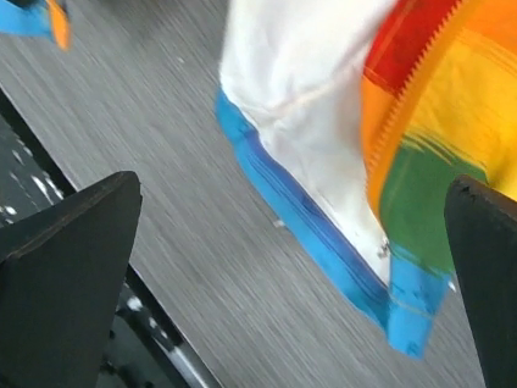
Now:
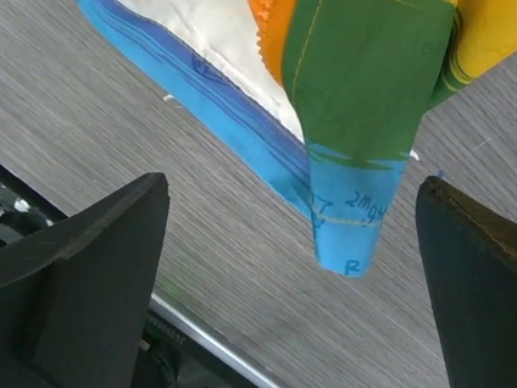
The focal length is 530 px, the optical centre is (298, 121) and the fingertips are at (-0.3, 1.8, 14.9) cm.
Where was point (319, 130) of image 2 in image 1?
[401, 237]
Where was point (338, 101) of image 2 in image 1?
[414, 221]
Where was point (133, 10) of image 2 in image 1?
[274, 158]
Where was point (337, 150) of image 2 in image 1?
[411, 252]
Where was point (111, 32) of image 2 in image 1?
[252, 171]
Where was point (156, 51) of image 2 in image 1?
[280, 189]
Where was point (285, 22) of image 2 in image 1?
[387, 167]
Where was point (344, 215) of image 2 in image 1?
[411, 303]
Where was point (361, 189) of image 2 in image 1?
[423, 286]
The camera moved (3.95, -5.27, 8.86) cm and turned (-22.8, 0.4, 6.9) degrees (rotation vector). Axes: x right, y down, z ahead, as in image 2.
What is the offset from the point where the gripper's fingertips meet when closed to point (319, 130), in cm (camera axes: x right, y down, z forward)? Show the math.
Same point in image 1: (401, 237)
Lens distortion: small
With the camera's turn undone = (401, 237) rotated by (22.8, -0.4, -6.9) degrees = (397, 11)
Shift in y = 11 - 130 = -119 px
Pixels from centre = 11 - 121 = -110 px
Depth = (focal length * move down - pixels from centre * move ahead) / shift = (530 * (-5.27) - (-110) * 8.86) / (-119) = (-2793.1 - (-974.6)) / (-119) = -1818.5 / (-119) = 15.3 cm
Right of the camera = (x - centre x) * depth / focal length = (319 - 298) * 15.3 / 530 = 0.6 cm
Down from the camera = (y - centre y) * depth / focal length = (130 - 121) * 15.3 / 530 = 0.3 cm
From the fingertips = (right, down, depth) - fingertips = (0.6, 0.3, 15.3) - (-0.3, 1.8, 14.9) = (0.9, -1.5, 0.4) cm
Between the fingers? maybe
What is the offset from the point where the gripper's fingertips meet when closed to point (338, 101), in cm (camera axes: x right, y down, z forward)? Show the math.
Same point in image 1: (414, 221)
Lens distortion: small
With the camera's turn undone = (414, 221) rotated by (22.8, -0.4, -6.9) degrees = (410, -7)
Shift in y = -7 - 101 = -108 px
Pixels from centre = -7 - 121 = -128 px
Depth = (focal length * move down - pixels from centre * move ahead) / shift = (530 * (-5.27) - (-128) * 8.86) / (-108) = (-2793.1 - (-1134.08)) / (-108) = -1659.02 / (-108) = 15.4 cm
Right of the camera = (x - centre x) * depth / focal length = (338 - 298) * 15.4 / 530 = 1.2 cm
Down from the camera = (y - centre y) * depth / focal length = (101 - 121) * 15.4 / 530 = -0.6 cm
From the fingertips = (right, down, depth) - fingertips = (1.2, -0.6, 15.4) - (-0.3, 1.8, 14.9) = (1.5, -2.4, 0.5) cm
Between the fingers? no
